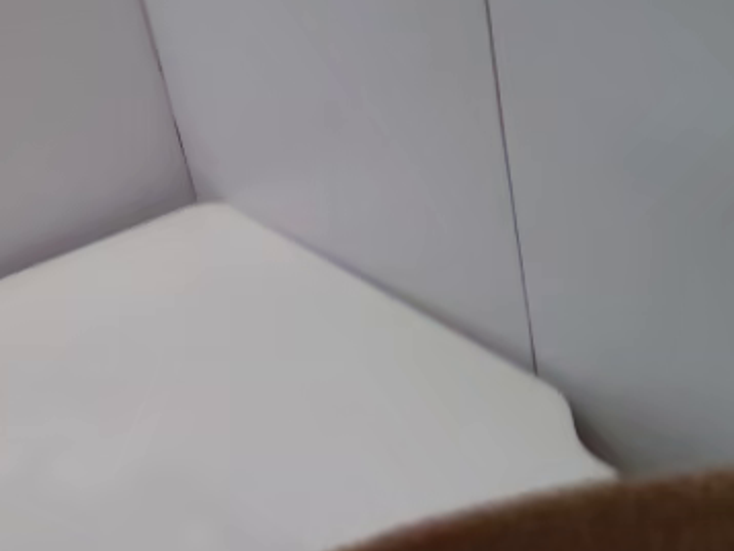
[INFO] the spot at pixel (314, 214) depth value: 30.3 inches
[INFO] the spot at pixel (470, 125) depth value: 22.7 inches
[INFO] the spot at pixel (11, 396) depth value: 28.2 inches
[INFO] the spot at pixel (622, 300) depth value: 20.7 inches
[INFO] the spot at pixel (622, 326) depth value: 21.0 inches
[INFO] the spot at pixel (224, 369) depth value: 27.2 inches
